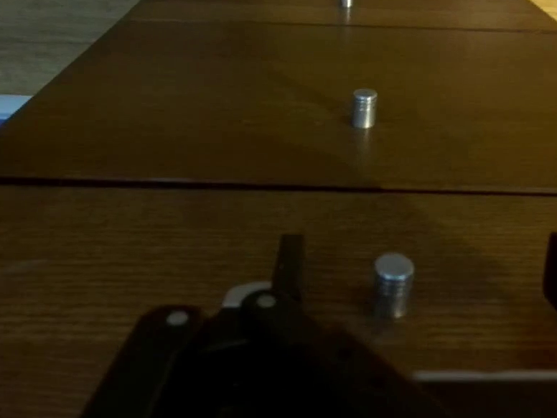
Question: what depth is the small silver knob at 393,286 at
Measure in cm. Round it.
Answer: ~15 cm

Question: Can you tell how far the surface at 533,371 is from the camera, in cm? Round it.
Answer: ~14 cm

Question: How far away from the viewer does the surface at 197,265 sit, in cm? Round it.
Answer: ~18 cm

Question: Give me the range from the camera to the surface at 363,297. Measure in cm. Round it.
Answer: ~16 cm

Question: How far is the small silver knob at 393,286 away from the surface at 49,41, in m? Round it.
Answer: ~1.23 m

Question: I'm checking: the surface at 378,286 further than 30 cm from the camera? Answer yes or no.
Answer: no

